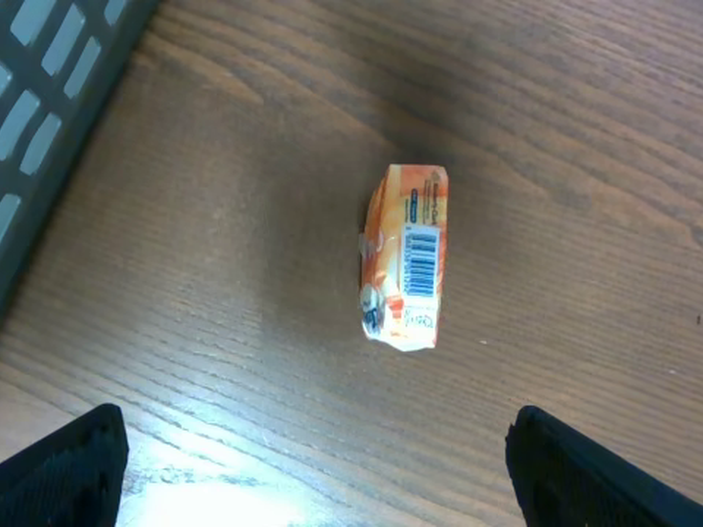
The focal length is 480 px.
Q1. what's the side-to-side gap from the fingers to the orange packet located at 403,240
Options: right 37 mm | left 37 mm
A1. right 37 mm

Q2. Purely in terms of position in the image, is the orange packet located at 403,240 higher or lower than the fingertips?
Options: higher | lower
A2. higher

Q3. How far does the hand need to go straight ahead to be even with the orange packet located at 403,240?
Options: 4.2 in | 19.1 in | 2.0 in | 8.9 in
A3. 4.2 in

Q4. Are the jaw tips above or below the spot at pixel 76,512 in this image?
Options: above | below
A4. above

